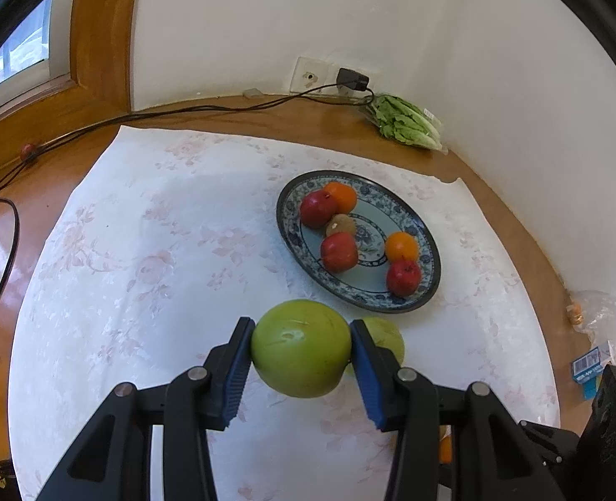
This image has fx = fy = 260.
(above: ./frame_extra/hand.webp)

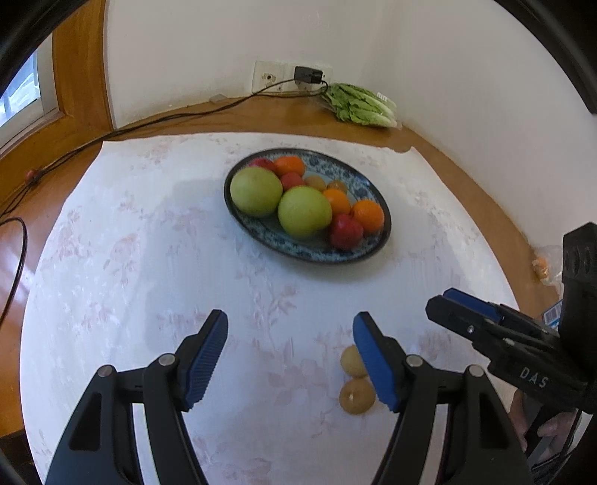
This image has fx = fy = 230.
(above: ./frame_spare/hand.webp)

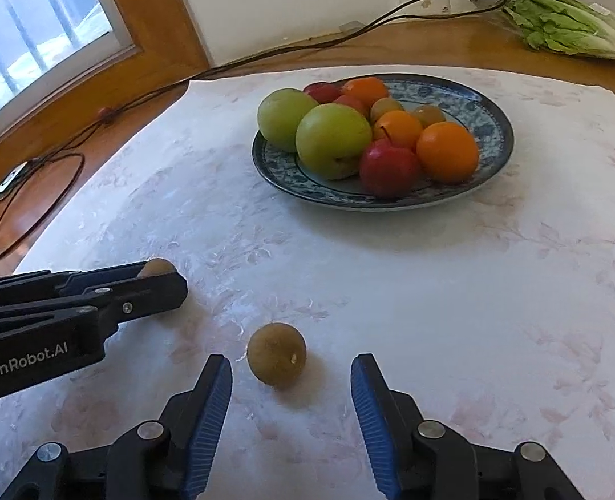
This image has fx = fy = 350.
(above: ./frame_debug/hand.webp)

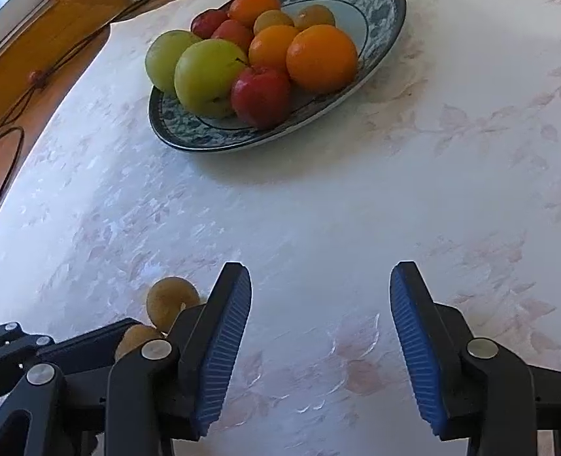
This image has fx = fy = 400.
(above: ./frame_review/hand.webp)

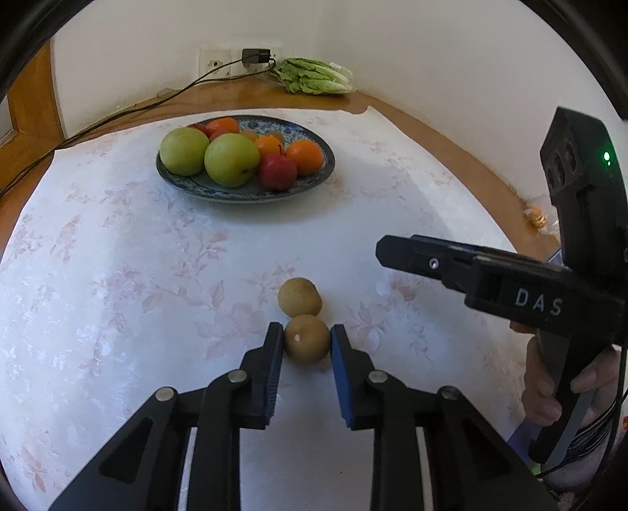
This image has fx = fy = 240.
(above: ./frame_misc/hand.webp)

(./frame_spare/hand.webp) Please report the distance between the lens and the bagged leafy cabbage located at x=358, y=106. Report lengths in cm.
about 43.7 centimetres
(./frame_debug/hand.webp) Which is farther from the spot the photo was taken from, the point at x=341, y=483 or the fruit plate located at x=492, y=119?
the fruit plate located at x=492, y=119
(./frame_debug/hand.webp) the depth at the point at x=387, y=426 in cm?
about 7.8 centimetres
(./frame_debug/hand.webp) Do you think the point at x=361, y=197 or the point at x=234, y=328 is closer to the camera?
the point at x=234, y=328
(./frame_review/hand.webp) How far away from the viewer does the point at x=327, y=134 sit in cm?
about 19.3 centimetres
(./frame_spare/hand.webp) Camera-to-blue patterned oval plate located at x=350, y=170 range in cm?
about 27.3 centimetres
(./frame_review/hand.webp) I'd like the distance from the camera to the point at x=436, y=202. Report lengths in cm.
about 14.9 centimetres
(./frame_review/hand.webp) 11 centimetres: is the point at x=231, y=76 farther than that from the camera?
yes
